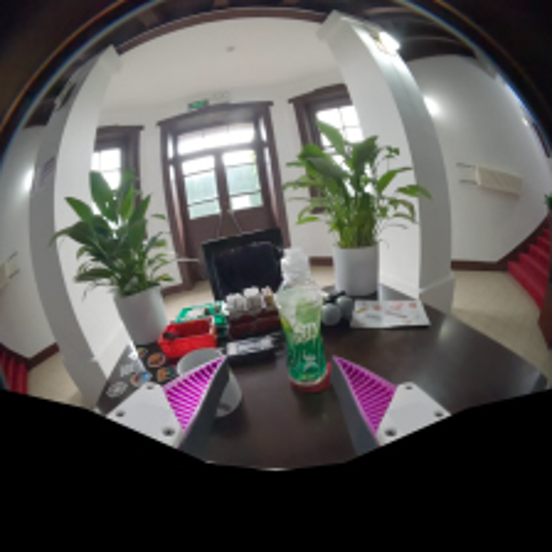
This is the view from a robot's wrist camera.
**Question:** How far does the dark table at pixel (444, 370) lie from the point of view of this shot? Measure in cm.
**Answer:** Approx. 27.8 centimeters

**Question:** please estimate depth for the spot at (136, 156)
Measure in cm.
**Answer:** Approx. 312.8 centimeters

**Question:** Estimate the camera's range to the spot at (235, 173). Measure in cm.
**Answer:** Approx. 398.4 centimeters

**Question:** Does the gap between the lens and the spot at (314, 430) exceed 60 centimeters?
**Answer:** Nope

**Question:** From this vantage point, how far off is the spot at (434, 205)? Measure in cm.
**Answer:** Approx. 106.8 centimeters

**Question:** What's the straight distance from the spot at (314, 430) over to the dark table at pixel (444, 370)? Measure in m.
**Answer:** Approx. 0.268 meters

